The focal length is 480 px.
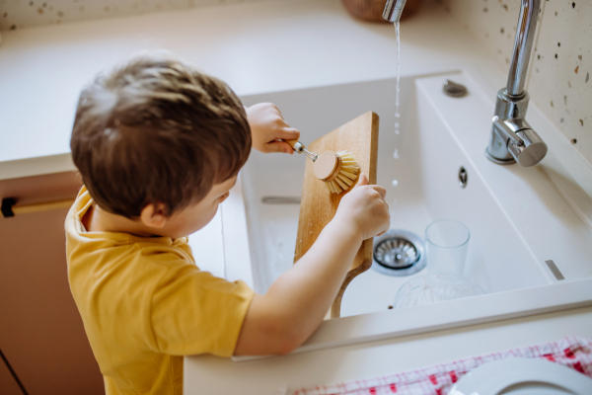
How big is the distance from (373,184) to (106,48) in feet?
2.89

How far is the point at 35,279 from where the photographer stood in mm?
1114

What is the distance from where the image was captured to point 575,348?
491 millimetres

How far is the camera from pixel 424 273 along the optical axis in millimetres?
908

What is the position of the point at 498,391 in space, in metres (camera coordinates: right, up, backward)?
(0.19, -0.18, -0.44)

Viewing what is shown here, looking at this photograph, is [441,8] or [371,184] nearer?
[371,184]

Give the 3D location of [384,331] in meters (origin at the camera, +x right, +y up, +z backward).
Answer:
(0.10, -0.15, -0.54)

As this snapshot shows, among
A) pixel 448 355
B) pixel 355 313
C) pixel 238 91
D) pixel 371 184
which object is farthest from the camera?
pixel 238 91

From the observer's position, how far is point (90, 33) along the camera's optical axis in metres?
1.32

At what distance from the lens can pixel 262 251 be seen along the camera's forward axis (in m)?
0.92

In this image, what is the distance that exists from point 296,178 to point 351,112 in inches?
7.8

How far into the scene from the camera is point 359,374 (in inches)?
19.8

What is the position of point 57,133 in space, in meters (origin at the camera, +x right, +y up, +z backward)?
(-0.48, 0.13, -0.96)

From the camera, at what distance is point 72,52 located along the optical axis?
1234 mm

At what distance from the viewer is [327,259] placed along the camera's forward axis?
1.92 feet

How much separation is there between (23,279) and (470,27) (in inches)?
48.0

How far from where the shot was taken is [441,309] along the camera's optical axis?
0.55m

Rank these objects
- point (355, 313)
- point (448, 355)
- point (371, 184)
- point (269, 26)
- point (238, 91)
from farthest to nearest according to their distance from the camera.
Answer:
point (269, 26) → point (238, 91) → point (355, 313) → point (371, 184) → point (448, 355)

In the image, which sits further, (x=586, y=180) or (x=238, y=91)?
(x=238, y=91)

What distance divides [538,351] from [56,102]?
3.37 ft

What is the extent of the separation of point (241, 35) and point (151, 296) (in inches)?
35.6

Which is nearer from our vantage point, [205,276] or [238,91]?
[205,276]

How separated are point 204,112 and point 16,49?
104 cm
